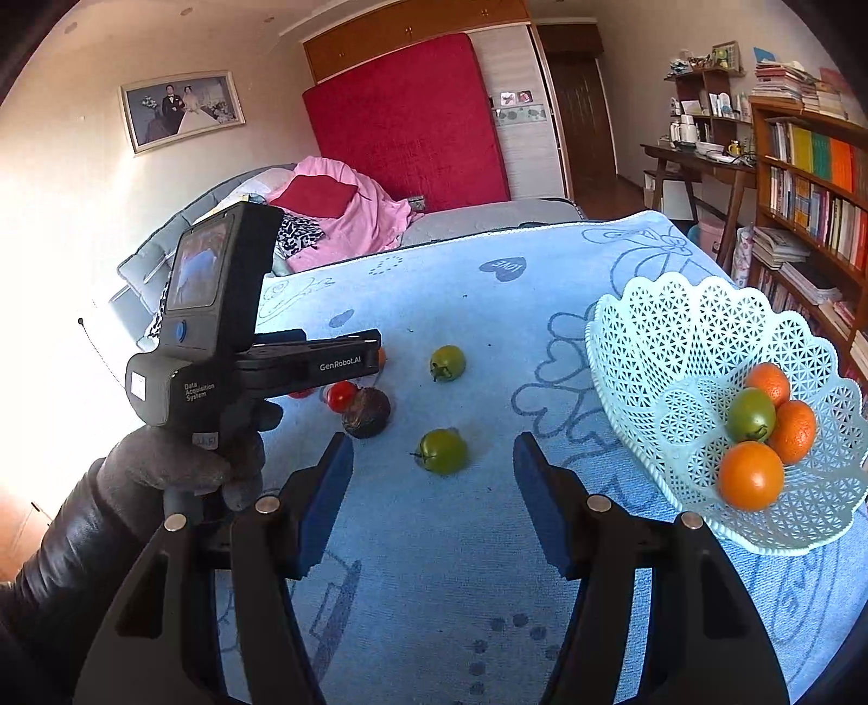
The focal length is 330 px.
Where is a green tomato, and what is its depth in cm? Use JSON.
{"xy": [447, 360], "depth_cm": 26.0}
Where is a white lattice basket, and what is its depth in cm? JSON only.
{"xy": [673, 348], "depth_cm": 19.9}
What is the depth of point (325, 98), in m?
2.543
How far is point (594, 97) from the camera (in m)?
3.484
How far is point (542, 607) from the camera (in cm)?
12.0
